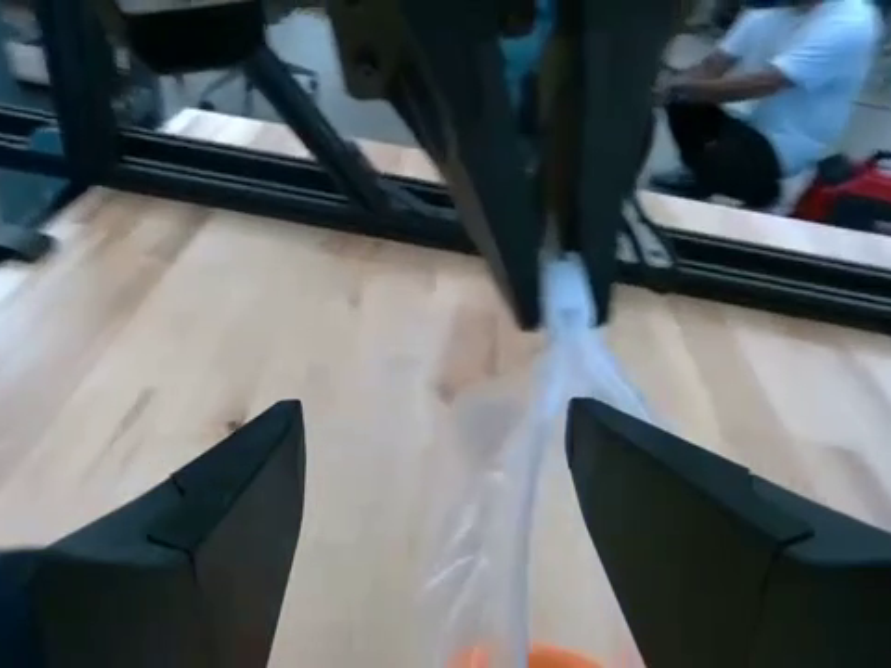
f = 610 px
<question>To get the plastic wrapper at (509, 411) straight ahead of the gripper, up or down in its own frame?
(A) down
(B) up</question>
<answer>A</answer>
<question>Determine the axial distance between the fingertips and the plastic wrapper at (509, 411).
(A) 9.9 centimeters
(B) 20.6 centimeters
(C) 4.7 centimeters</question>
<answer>B</answer>
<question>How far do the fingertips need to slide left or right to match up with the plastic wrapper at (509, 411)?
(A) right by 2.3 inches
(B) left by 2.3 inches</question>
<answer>A</answer>
